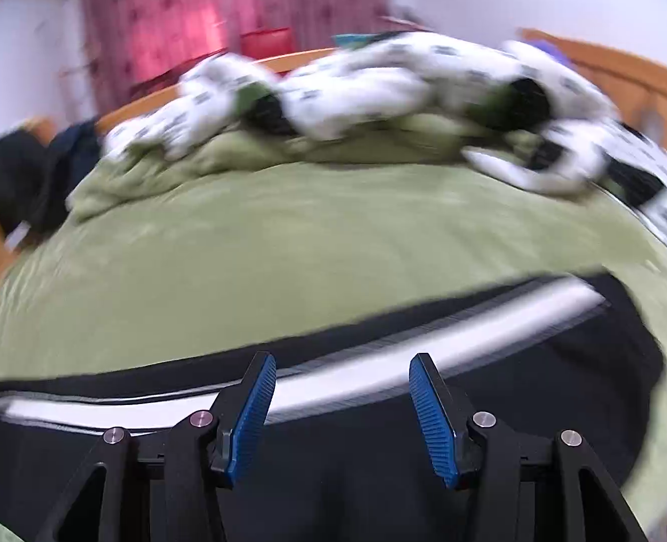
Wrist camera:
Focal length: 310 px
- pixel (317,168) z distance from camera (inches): 25
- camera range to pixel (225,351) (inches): 12
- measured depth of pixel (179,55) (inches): 65
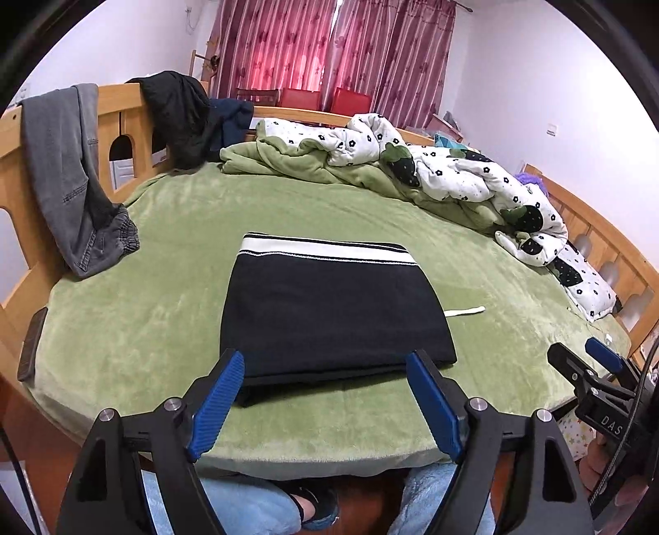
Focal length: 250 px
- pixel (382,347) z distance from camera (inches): 12
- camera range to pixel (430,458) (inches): 11
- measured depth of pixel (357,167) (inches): 34
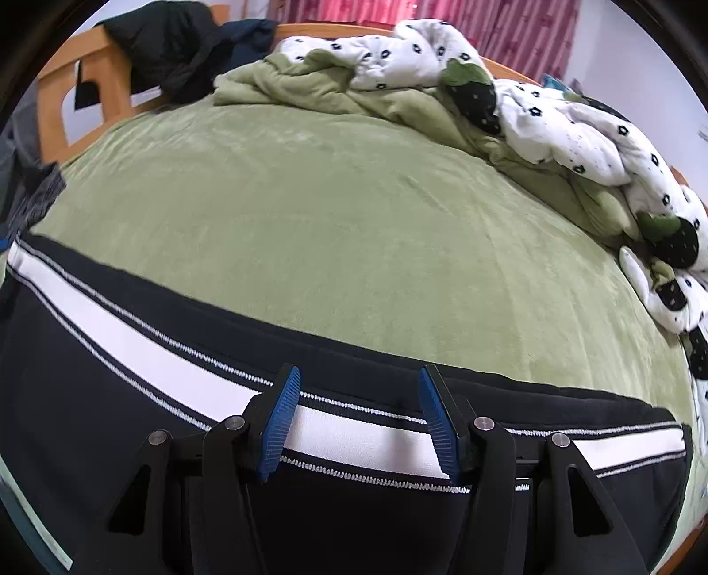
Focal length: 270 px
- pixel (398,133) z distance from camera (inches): 19
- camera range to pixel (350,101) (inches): 20
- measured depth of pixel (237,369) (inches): 6
